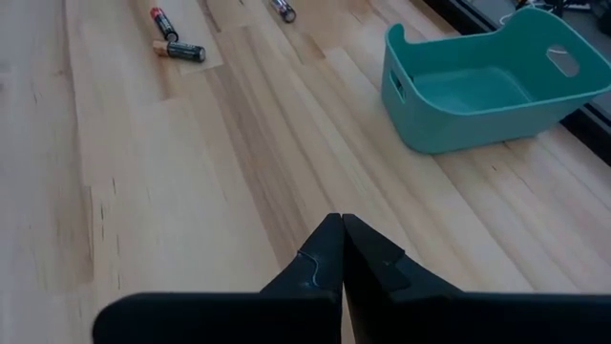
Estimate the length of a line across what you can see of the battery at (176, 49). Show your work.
Real size ≈ 5.1 cm
Edges: (153, 46), (204, 54)
Size in the image = sqrt((204 - 153)^2 + (54 - 46)^2) = 52 px
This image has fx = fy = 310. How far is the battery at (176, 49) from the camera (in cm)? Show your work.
Distance = focal length * real size / size in the image = 310 * 5.1 / 52 = 30.4 cm
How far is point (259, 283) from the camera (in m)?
0.195
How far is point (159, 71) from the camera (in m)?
0.293
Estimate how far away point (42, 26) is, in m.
0.324
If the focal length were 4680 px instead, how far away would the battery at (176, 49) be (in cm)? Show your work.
Distance = focal length * real size / size in the image = 4680 * 5.1 / 52 = 459.0 cm
